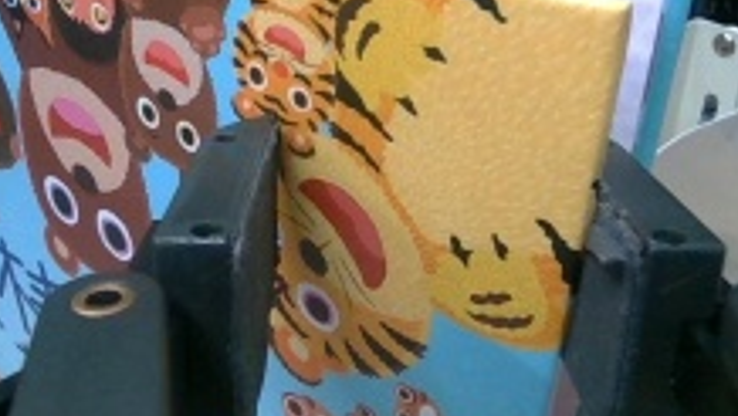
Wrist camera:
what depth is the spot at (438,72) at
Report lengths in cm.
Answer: about 7.9 centimeters
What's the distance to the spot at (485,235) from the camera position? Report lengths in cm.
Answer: about 8.3 centimeters
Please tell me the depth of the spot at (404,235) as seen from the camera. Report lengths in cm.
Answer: about 9.1 centimeters
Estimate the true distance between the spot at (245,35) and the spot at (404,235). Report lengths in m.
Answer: about 0.033 meters
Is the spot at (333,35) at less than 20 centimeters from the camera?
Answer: yes
